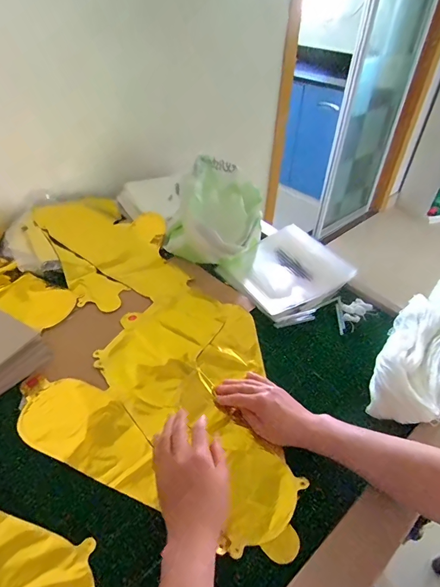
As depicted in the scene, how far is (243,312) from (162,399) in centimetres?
21.9

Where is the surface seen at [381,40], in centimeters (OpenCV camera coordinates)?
(81.4, -127.4, 181.9)

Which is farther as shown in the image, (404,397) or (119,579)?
(404,397)

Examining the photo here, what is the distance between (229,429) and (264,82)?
140.3cm

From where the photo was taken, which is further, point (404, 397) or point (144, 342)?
point (144, 342)

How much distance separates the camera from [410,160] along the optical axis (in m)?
2.149

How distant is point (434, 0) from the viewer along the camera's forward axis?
1963 mm

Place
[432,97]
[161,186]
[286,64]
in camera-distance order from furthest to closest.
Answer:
[432,97] > [286,64] > [161,186]

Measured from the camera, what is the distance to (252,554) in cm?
40.0

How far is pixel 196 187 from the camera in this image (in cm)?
75.9

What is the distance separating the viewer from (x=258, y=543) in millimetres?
408

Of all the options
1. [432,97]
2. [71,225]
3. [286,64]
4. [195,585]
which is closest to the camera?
[195,585]

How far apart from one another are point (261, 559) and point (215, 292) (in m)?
0.439

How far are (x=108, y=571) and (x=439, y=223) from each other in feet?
8.826

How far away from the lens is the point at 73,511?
426 mm

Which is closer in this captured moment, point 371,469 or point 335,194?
point 371,469

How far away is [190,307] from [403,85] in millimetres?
2038

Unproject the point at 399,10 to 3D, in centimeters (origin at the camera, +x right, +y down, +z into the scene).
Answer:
(90.6, -143.0, 182.3)

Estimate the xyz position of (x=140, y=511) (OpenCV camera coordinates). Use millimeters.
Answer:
(-93, 258, 426)

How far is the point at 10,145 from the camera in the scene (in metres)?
0.882

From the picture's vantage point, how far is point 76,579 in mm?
375

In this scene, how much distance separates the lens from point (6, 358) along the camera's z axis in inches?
21.61

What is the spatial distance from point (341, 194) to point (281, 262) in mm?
1771
